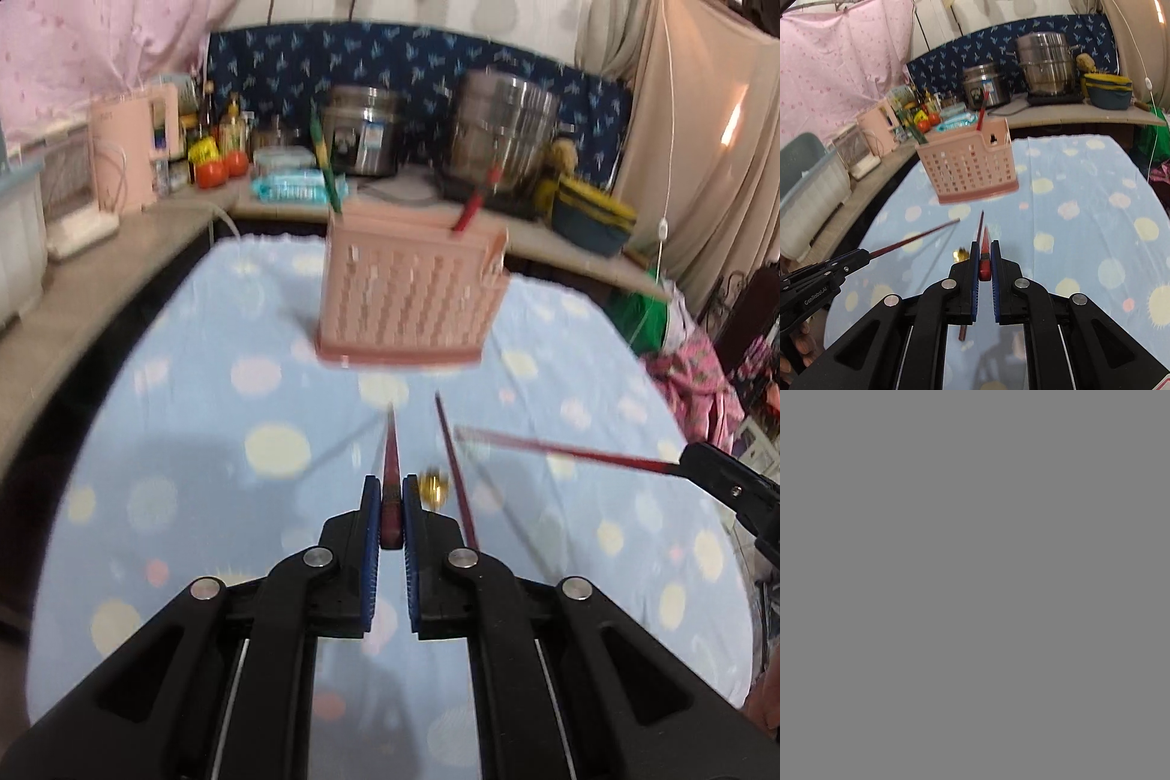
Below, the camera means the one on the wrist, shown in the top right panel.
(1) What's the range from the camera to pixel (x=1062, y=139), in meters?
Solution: About 0.51 m.
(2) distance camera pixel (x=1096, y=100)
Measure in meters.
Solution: About 0.60 m.
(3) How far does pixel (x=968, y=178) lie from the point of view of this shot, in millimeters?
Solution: About 375 mm.
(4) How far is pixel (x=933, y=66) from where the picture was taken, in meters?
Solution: About 1.09 m.
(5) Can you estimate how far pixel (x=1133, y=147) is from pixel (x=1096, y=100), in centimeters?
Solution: About 30 cm.
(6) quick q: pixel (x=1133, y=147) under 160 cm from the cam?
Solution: Yes.
